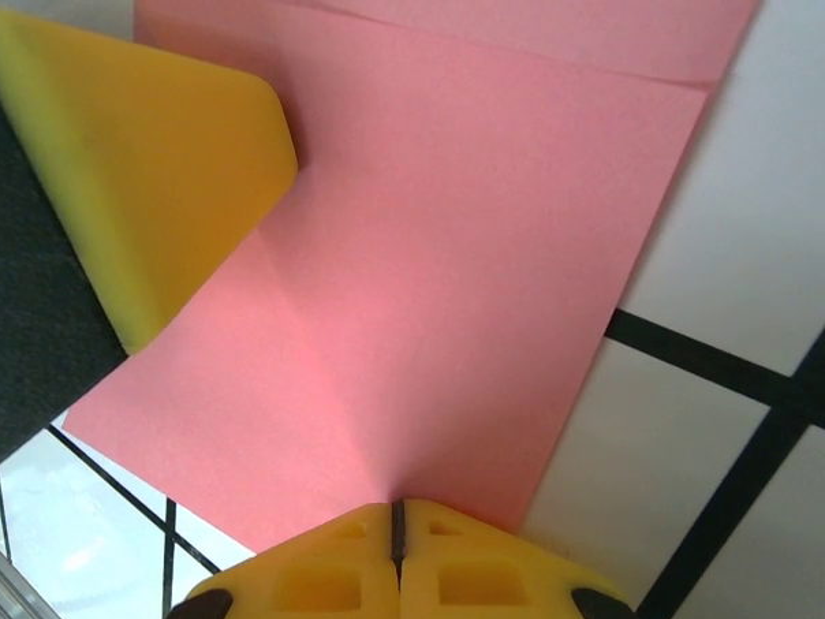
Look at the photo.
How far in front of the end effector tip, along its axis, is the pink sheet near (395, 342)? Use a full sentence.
Counting only the direction the gripper points, the pink sheet near (395, 342) is ahead of the jaw tips by 7 mm.
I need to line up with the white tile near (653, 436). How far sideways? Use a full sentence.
The left-right offset of the white tile near (653, 436) with respect to the end effector is 32 mm to the right.
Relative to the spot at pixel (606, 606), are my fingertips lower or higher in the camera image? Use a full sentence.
In the camera image, the fingertips appear higher than the spot at pixel (606, 606).
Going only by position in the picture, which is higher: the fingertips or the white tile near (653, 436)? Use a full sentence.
The white tile near (653, 436) is higher in the picture.
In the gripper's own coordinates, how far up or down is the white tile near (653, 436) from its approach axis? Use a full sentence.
To line the gripper up with the white tile near (653, 436) in its own frame, it must move 30 mm up.
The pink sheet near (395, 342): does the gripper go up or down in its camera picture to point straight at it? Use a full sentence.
In the wrist camera frame, the gripper points at the pink sheet near (395, 342) by going up.
